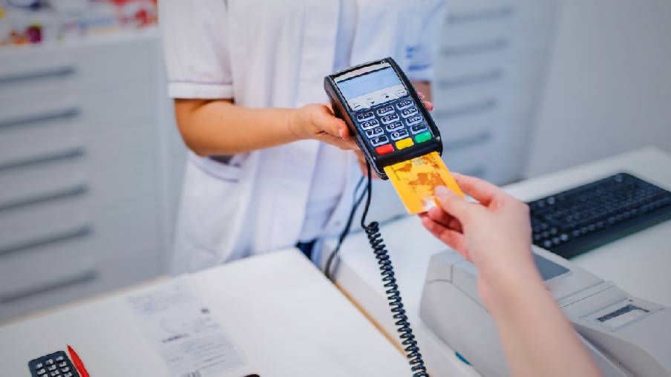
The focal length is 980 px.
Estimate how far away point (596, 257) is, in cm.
116.6
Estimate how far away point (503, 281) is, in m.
0.79
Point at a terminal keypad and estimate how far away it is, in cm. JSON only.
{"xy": [393, 125], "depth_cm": 94.8}
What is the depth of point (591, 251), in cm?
117.6
